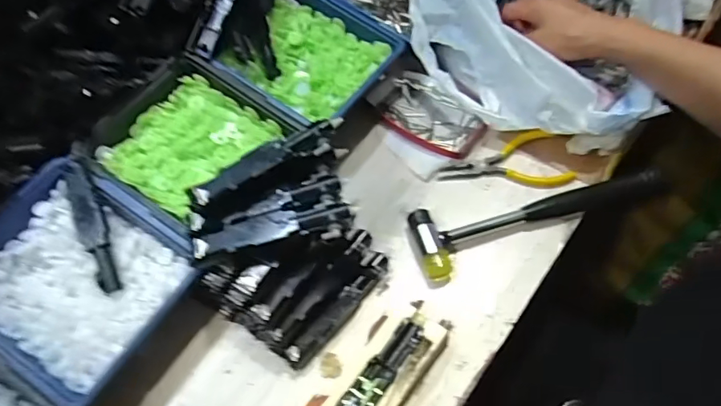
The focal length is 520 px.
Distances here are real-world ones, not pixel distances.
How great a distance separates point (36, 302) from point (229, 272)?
171mm

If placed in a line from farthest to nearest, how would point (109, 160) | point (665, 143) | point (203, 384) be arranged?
point (665, 143) → point (109, 160) → point (203, 384)

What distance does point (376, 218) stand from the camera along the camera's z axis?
0.488 meters

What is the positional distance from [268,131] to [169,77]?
0.110 m

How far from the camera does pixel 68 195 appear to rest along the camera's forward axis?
0.432 meters

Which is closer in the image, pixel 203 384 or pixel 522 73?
pixel 203 384

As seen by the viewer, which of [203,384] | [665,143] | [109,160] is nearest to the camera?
[203,384]

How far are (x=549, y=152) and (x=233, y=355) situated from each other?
352 mm

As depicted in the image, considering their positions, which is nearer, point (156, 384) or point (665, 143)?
point (156, 384)

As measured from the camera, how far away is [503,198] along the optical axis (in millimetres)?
493

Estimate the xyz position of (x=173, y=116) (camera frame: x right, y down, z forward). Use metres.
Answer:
(-0.179, -0.083, 0.496)

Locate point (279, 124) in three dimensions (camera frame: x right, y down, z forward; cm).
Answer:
(-7.5, -7.3, 48.3)

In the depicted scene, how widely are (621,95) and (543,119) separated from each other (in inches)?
2.99

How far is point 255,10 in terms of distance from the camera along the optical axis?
54.3cm

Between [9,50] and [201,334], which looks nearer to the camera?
[201,334]

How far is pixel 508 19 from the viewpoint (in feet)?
1.710

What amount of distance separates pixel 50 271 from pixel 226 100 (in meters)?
0.213

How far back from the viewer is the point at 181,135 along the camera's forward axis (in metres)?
0.487

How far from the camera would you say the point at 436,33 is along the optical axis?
1.767 feet

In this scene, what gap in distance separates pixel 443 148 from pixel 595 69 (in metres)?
0.164

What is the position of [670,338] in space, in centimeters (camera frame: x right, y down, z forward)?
(28.7, 12.6, 48.1)

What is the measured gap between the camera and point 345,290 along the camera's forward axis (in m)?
0.437

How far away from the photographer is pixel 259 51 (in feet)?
1.724
